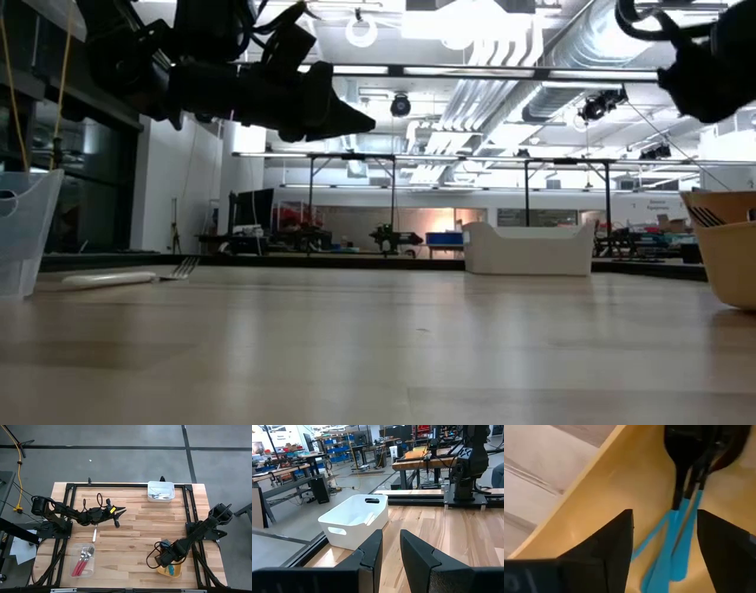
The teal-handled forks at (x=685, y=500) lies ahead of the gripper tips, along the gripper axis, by 4.5 centimeters.
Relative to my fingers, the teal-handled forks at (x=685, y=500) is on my right.
